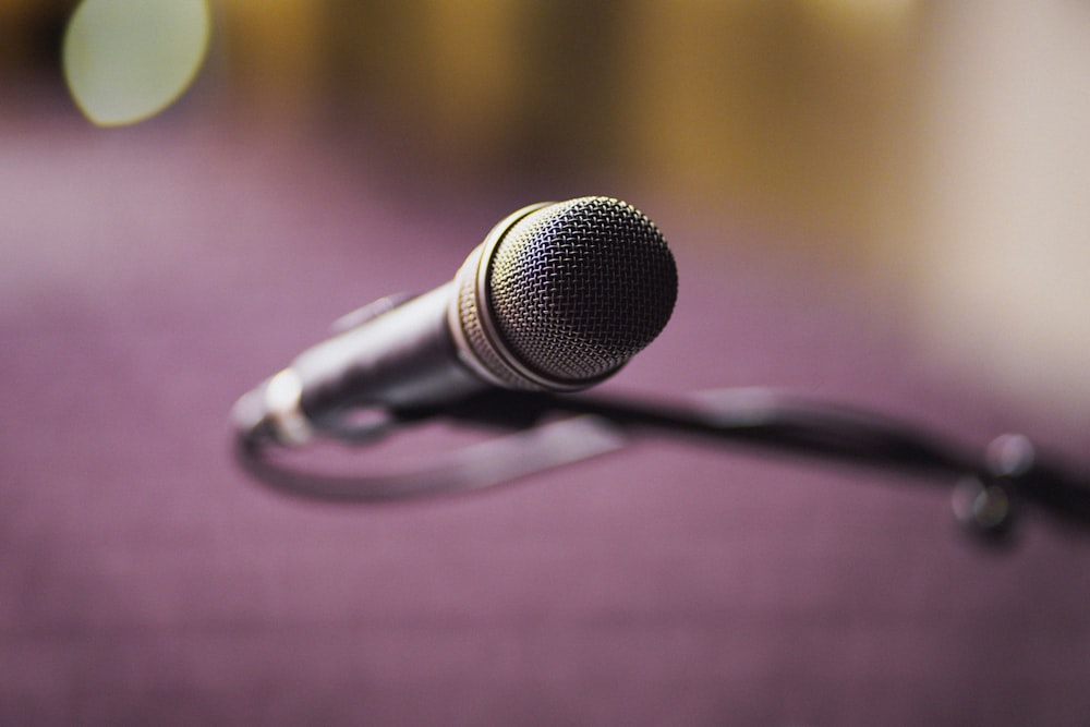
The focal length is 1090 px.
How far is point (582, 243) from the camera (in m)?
0.28
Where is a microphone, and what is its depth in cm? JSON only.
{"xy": [491, 324], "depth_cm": 28.2}
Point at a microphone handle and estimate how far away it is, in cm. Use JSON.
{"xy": [387, 362], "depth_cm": 32.9}
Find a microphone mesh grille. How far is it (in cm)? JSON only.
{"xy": [581, 287], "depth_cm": 27.1}
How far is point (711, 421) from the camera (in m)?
0.37
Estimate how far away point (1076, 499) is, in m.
0.42
